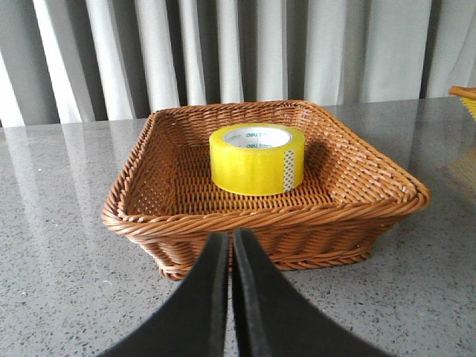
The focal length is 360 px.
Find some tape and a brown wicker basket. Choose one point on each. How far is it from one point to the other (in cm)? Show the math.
Tape: pixel (256, 159), depth ≈ 37.5 cm
Brown wicker basket: pixel (164, 202), depth ≈ 37.4 cm
Gap across the image ≈ 10.4 cm
Depth gap = 37.5 − 37.4 = 0.1 cm
Total distance = √(gap across the image² + depth gap²) = √(10.4² + 0.1²) = 10.4 cm
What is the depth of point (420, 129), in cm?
61.0
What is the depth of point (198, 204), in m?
0.39
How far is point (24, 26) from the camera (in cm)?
70.0
